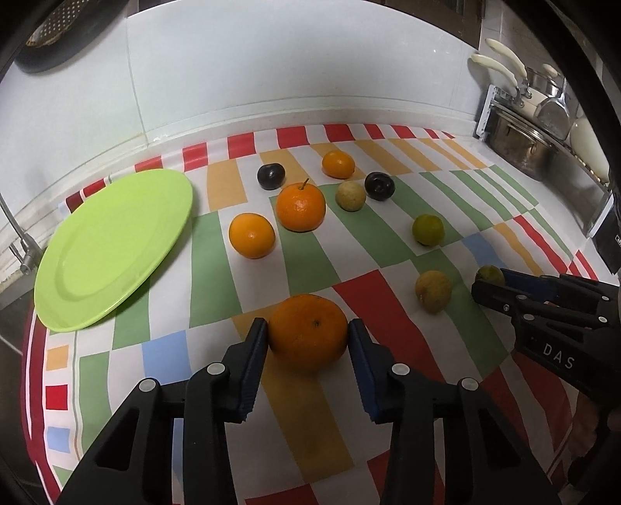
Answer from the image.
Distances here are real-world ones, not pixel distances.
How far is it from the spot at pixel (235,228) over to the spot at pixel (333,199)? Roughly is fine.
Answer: Approximately 4in
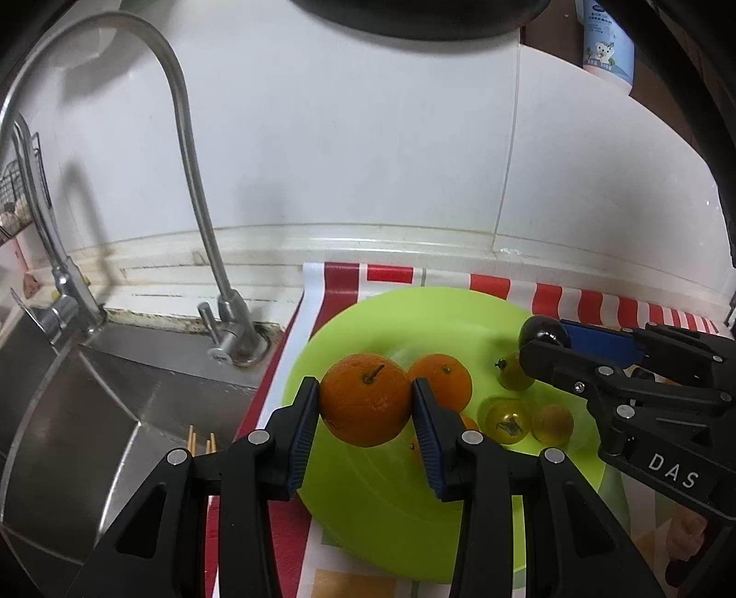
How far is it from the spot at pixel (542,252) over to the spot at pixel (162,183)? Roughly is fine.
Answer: Approximately 16in
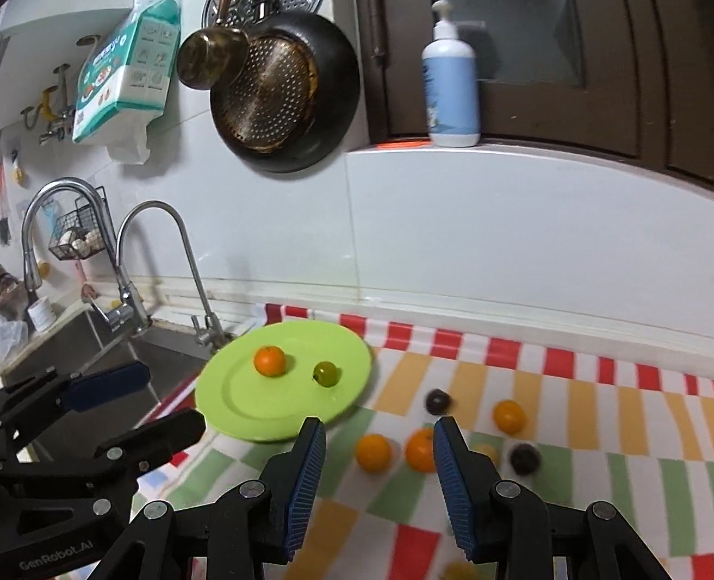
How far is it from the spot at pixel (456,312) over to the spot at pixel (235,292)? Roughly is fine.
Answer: Approximately 15in
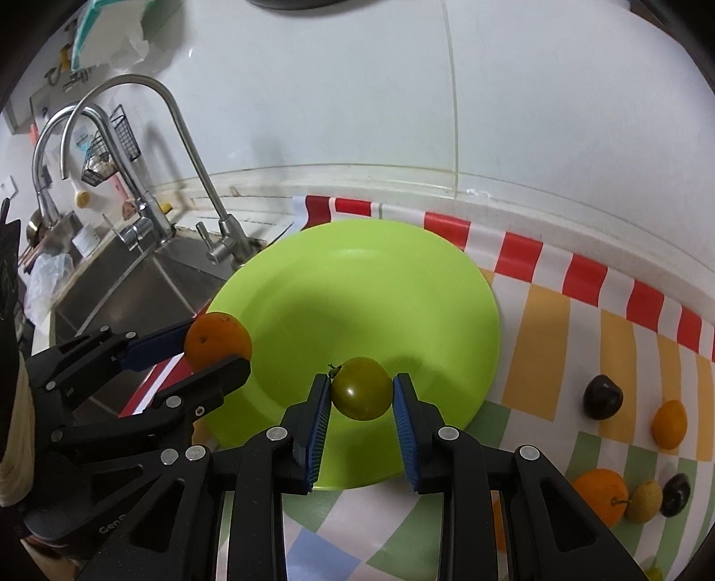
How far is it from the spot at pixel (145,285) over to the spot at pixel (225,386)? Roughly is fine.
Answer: Approximately 14in
